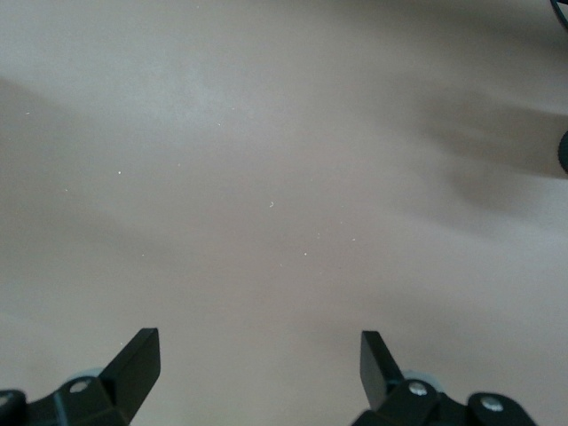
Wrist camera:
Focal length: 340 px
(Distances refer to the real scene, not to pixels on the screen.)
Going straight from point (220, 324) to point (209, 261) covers 11 centimeters.
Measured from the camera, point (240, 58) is 56 centimeters away.
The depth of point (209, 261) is 59 centimeters.
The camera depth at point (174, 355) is 61 centimeters.
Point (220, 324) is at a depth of 60 centimeters.
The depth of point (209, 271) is 59 centimeters.
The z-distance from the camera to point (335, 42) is 54 centimeters.
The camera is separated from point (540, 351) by 57 centimeters.
